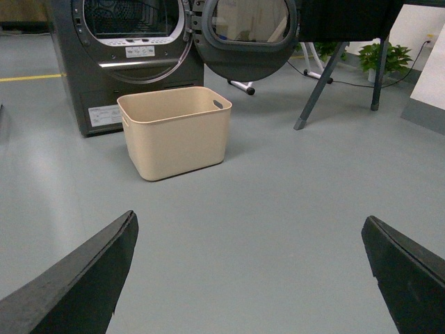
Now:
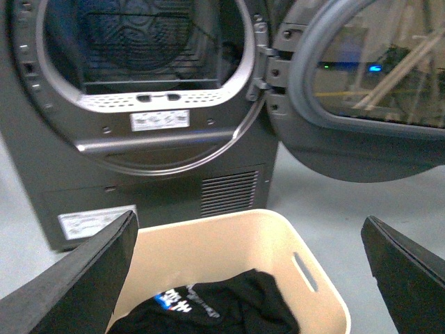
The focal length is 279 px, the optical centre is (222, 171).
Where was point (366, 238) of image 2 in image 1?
on the gripper
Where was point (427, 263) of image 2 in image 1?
on the gripper
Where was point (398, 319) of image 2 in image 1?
on the gripper
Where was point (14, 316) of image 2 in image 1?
on the gripper
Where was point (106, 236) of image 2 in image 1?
on the gripper
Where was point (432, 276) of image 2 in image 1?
on the gripper
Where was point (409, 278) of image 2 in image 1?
on the gripper
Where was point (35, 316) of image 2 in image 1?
on the gripper
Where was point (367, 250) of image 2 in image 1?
on the gripper
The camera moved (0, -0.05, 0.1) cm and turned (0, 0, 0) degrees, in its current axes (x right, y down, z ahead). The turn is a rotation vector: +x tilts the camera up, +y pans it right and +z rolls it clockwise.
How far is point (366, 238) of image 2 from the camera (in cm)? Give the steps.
Match in image 1: it moves with the camera, so can't triangulate
Estimated depth ≈ 9.7 cm
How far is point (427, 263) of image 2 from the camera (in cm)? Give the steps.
Match in image 1: it moves with the camera, so can't triangulate
Estimated depth ≈ 7.3 cm
